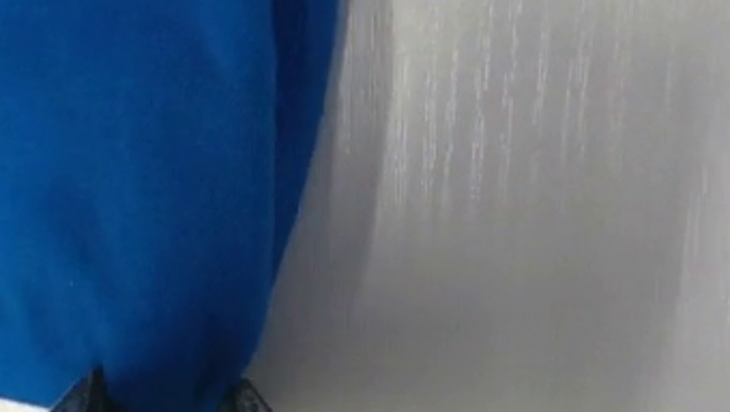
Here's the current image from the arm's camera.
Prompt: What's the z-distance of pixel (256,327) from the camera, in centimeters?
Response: Looks like 13.3 cm.

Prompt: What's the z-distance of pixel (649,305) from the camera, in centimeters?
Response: Looks like 12.1 cm.

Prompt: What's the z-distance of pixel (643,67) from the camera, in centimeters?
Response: Looks like 11.4 cm.

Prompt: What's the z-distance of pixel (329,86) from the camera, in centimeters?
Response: Looks like 12.8 cm.

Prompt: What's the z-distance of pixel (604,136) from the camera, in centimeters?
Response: Looks like 11.8 cm.

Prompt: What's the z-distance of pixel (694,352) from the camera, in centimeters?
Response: Looks like 12.1 cm.

